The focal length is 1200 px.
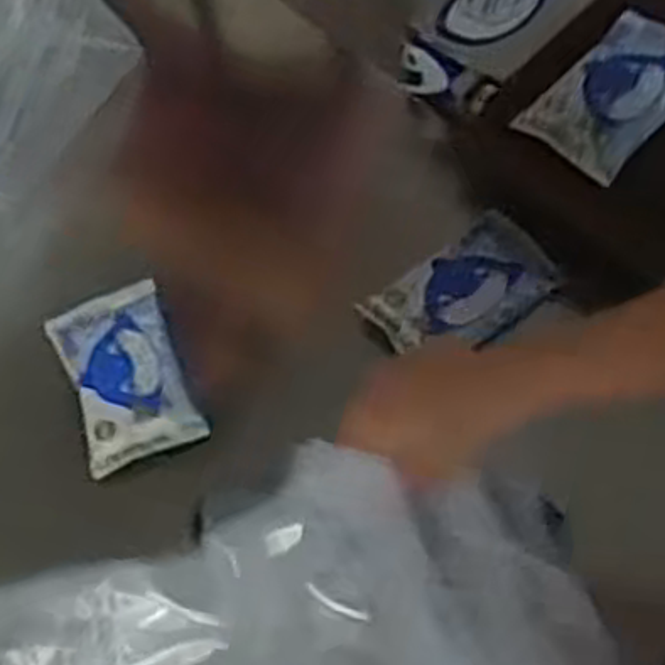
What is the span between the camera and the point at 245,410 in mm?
1801

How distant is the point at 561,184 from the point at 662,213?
0.277ft

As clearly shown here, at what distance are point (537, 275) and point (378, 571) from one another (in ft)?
1.199

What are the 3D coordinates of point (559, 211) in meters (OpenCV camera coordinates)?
(0.178, -0.094, 0.933)

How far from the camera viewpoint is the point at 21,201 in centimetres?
109.4

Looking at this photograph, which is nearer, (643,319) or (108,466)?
(643,319)

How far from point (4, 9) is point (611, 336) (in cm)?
64.3

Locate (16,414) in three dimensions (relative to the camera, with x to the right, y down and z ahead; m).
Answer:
(-0.249, 0.065, 0.958)

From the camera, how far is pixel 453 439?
646mm

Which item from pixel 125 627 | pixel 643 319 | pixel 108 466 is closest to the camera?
pixel 643 319

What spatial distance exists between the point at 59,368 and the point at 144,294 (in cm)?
8.8

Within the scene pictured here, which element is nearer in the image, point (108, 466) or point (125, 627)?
point (125, 627)

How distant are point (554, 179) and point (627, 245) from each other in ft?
0.292

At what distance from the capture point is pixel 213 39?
130.5cm

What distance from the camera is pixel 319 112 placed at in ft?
4.691

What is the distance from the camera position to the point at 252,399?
5.855 ft

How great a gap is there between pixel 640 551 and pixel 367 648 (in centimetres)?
31.8

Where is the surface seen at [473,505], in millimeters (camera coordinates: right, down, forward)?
(79, 97, 661)

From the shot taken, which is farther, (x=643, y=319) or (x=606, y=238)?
(x=606, y=238)

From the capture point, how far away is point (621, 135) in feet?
2.807

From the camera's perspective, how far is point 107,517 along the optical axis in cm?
97.8

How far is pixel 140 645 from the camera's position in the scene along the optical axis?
657 mm

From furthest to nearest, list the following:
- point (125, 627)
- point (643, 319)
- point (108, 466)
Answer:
point (108, 466), point (125, 627), point (643, 319)
